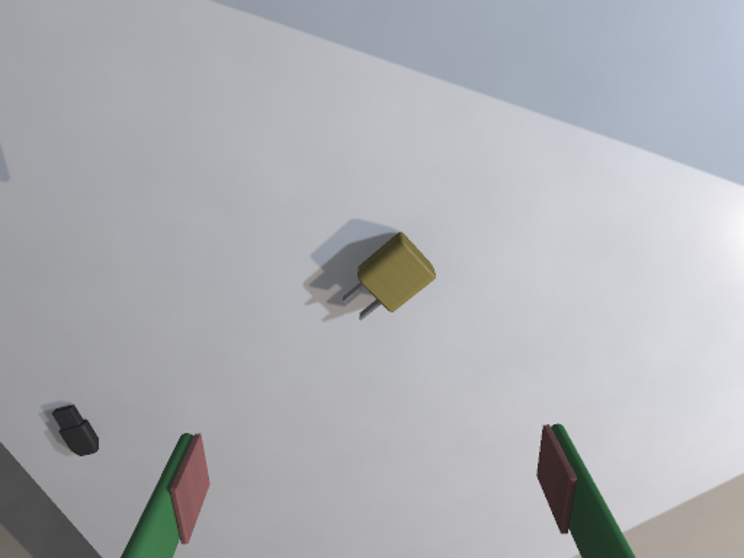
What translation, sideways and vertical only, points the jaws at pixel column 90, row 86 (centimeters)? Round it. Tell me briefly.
13 centimeters left and 9 centimeters up, then it's aligned.

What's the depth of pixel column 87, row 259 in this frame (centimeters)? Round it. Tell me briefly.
27 centimeters, roughly.

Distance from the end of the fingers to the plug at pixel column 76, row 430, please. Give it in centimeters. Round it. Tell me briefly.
About 23 centimeters from the plug at pixel column 76, row 430.

